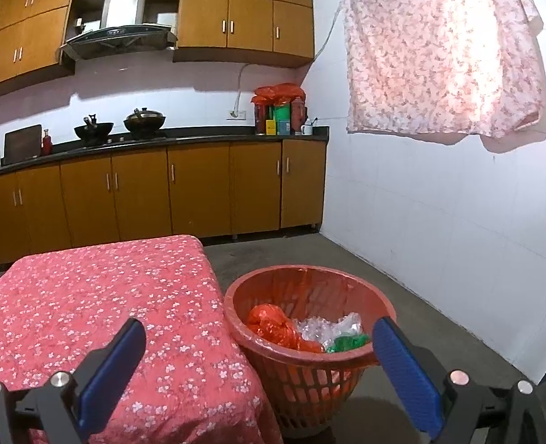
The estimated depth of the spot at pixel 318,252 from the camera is 1.88 m.
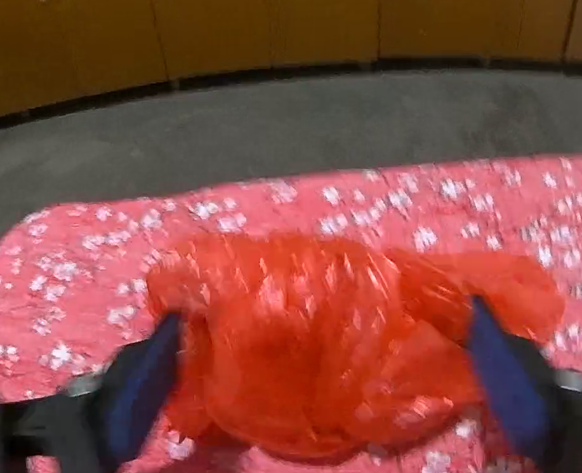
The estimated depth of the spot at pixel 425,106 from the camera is 1.13 m.
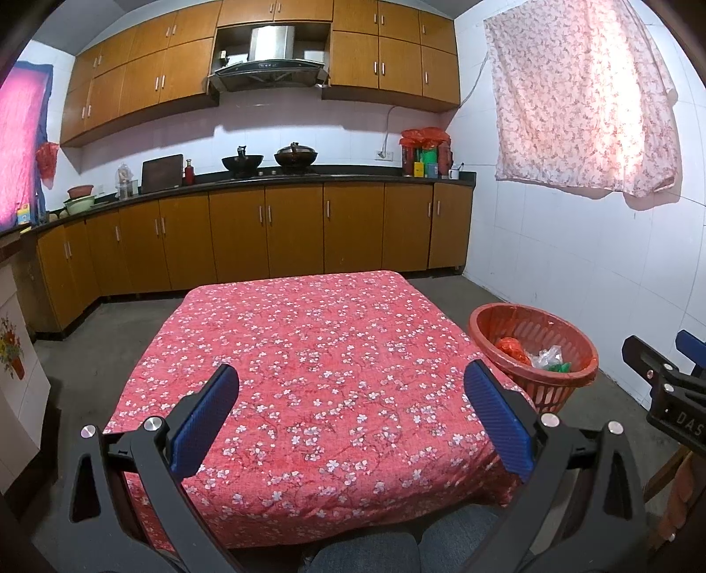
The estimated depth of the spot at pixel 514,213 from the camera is 1.51 m.
